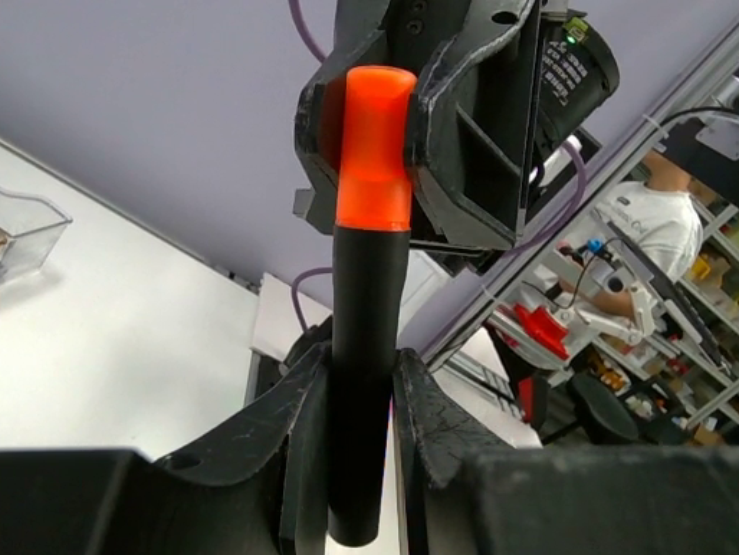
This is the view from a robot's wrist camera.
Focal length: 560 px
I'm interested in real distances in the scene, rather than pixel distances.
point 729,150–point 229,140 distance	68.3 cm
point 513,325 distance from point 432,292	101.3 cm
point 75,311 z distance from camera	54.8 cm
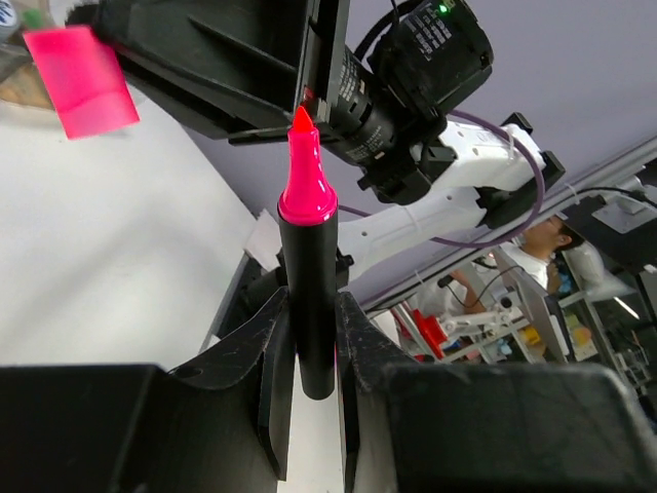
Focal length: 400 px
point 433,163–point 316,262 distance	24.1 cm
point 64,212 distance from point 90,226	2.5 cm
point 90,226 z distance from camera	37.0 cm
